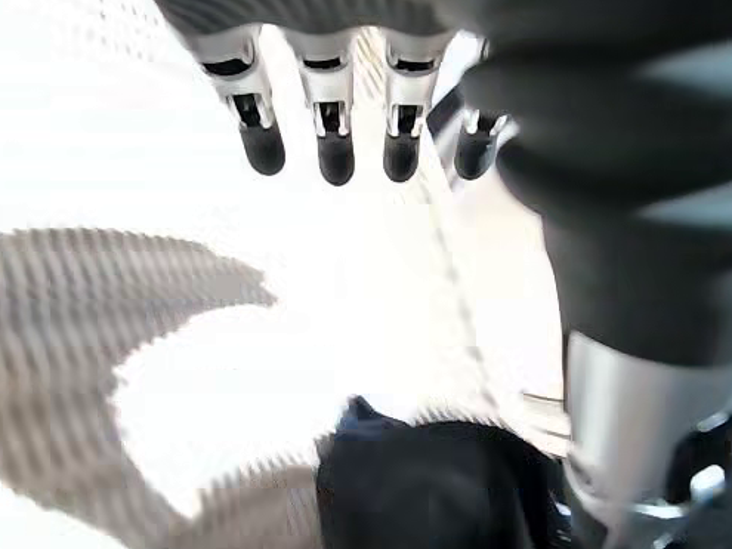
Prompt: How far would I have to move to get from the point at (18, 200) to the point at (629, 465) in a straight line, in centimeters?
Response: 18.8 centimeters

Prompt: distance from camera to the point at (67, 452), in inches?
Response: 5.3 inches

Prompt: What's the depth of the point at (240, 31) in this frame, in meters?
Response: 0.099 meters

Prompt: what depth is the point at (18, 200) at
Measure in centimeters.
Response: 14.2 centimeters

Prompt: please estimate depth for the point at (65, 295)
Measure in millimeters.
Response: 145 millimeters

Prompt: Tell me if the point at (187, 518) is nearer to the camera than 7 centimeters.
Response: No

